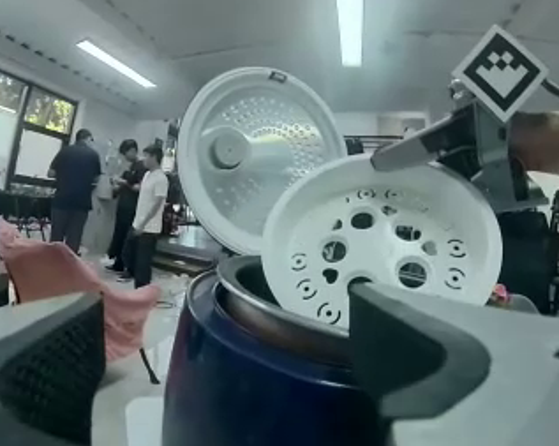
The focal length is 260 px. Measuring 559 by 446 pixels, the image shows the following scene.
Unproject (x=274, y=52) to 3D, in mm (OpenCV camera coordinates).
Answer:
(-6, -1975, 2691)

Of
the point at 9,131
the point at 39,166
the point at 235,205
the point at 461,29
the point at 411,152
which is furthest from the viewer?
the point at 39,166

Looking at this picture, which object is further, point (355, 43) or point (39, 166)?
point (39, 166)

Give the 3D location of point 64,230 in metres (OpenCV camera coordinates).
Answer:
(-2.386, 0.189, 2.441)

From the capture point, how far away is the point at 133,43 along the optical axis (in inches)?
85.34

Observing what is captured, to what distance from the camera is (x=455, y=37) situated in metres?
2.13

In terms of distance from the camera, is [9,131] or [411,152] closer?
[411,152]

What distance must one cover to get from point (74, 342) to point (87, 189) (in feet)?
10.45

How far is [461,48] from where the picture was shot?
230.5 centimetres

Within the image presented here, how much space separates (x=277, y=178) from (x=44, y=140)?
15.161 ft

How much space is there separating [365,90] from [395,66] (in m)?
0.76

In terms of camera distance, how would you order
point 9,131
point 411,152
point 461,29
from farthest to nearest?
point 9,131, point 461,29, point 411,152

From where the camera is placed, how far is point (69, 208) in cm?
239.7

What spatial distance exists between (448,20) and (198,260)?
430.4cm

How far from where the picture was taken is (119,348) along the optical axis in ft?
3.77

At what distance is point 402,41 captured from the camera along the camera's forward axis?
2.32m

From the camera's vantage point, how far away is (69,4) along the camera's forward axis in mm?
1411

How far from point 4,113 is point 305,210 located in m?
4.51

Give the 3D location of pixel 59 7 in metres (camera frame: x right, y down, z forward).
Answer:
(-2.173, -2.081, 1.519)

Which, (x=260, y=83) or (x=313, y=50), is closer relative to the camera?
(x=260, y=83)

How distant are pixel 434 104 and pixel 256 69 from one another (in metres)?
4.19

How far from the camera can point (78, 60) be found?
2.63 metres

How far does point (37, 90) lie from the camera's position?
2634mm
